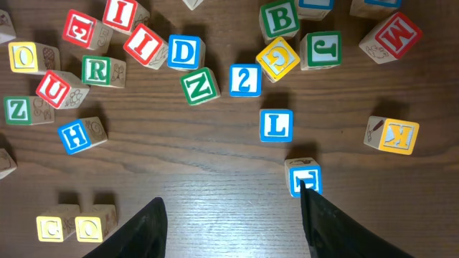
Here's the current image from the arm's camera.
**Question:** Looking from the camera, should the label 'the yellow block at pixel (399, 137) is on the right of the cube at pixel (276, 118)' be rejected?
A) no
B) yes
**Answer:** A) no

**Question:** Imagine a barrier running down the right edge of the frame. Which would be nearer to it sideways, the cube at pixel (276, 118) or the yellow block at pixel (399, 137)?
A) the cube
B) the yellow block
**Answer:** B) the yellow block

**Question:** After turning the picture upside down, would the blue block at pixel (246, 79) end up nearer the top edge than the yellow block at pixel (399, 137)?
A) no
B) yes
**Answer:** A) no

